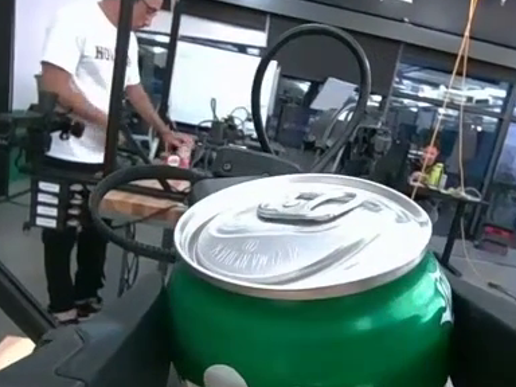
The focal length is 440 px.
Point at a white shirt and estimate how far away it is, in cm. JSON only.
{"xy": [82, 31], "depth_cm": 168.1}
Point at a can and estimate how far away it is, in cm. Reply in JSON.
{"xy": [309, 292], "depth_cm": 7.1}
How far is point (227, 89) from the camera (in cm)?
357.9
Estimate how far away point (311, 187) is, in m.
0.100
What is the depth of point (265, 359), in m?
0.074
